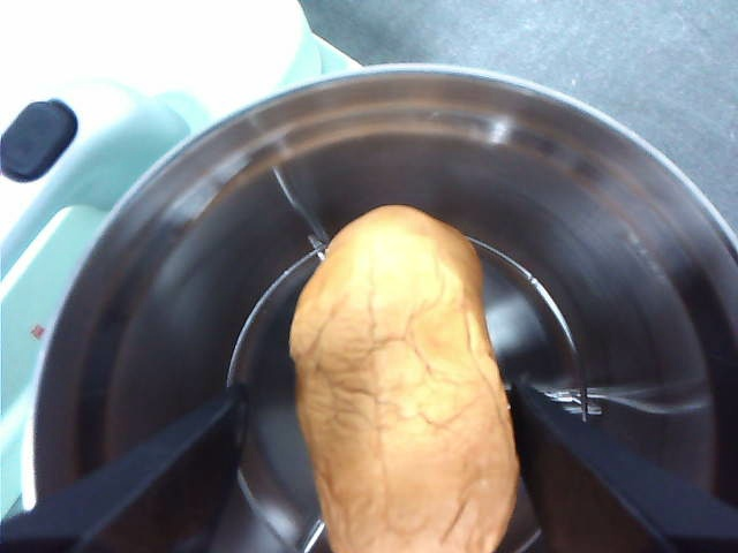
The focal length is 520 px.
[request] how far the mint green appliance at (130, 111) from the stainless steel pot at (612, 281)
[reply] ~13.5 cm
